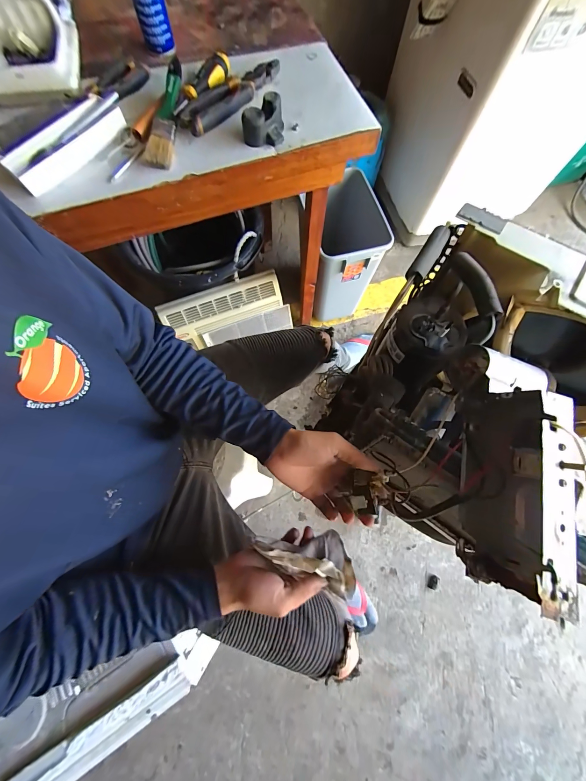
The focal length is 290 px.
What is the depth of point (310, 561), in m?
0.370
